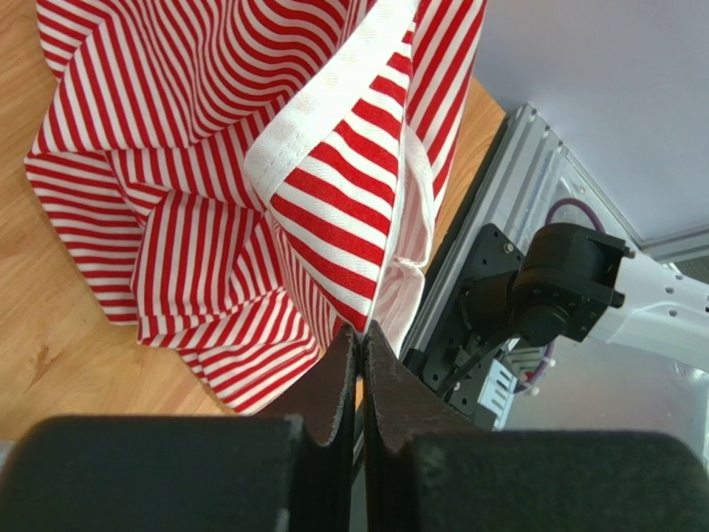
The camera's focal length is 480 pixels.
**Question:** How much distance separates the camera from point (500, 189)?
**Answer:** 22 inches

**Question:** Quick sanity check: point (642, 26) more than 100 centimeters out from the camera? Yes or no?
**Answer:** no

